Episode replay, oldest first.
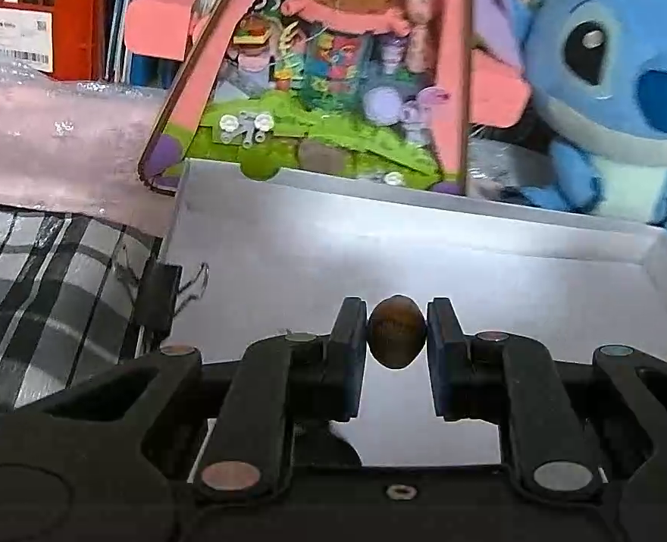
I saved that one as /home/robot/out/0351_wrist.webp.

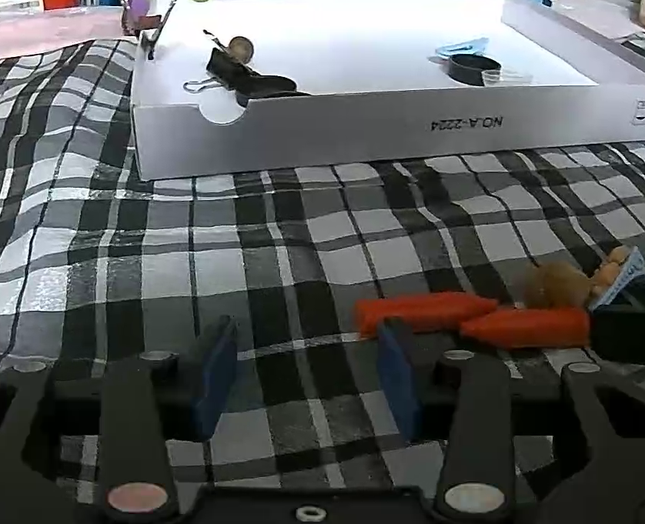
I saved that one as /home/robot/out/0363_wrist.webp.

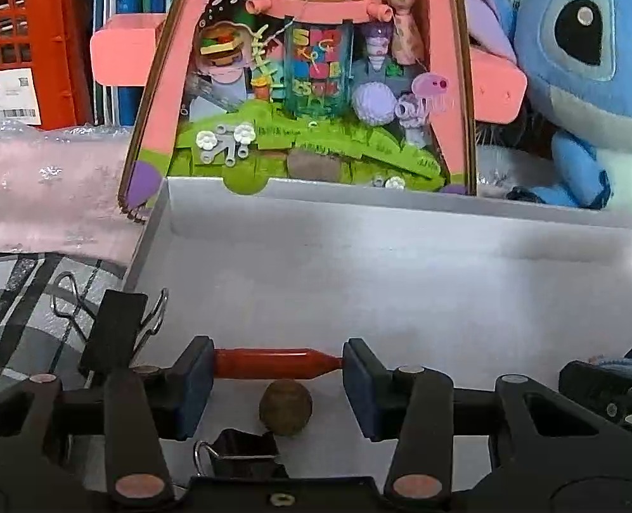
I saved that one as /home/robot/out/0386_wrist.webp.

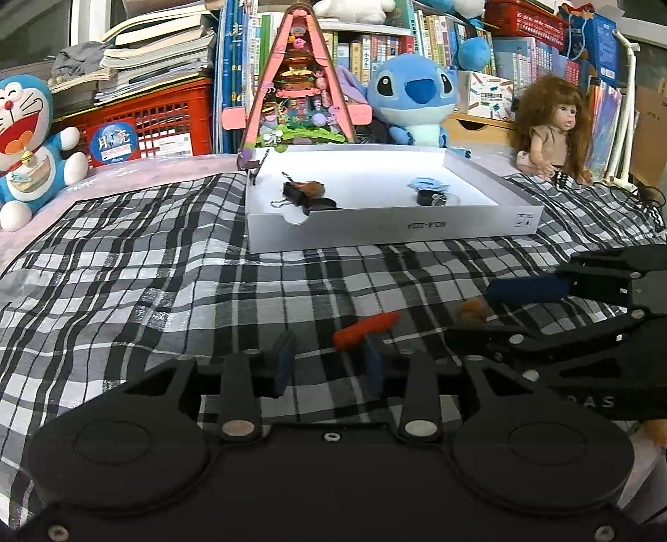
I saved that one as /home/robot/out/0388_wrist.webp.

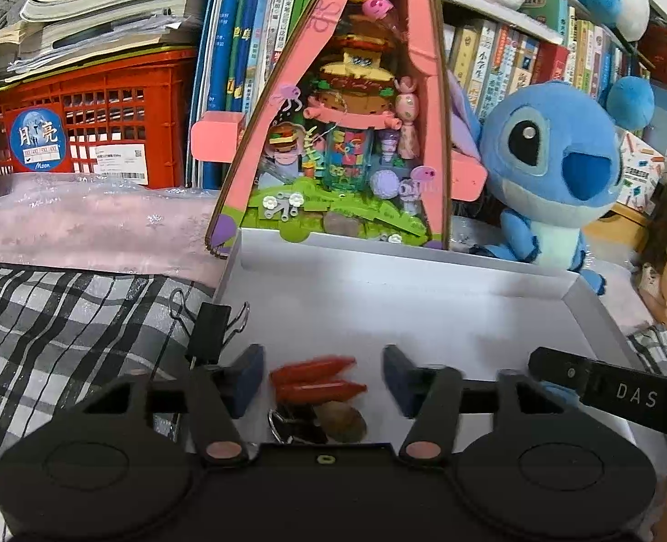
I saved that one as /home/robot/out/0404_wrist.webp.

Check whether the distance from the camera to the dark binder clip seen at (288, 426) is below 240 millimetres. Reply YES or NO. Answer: YES
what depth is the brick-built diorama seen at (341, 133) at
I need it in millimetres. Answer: 207 millimetres
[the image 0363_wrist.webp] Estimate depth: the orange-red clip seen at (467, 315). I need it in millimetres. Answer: 174 millimetres
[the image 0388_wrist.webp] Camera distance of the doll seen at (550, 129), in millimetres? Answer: 466 millimetres
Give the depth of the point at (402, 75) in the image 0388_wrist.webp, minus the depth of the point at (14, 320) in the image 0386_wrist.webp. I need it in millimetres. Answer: 229 millimetres
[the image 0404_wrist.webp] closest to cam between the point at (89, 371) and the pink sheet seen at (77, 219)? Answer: the point at (89, 371)
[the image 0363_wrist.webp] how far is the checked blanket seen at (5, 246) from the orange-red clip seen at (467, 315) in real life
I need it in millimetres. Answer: 168 millimetres
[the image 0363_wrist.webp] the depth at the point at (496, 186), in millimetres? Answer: 238 millimetres
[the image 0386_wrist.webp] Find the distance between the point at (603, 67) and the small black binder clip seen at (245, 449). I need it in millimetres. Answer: 226 millimetres
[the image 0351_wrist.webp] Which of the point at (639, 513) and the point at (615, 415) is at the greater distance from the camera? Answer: the point at (615, 415)
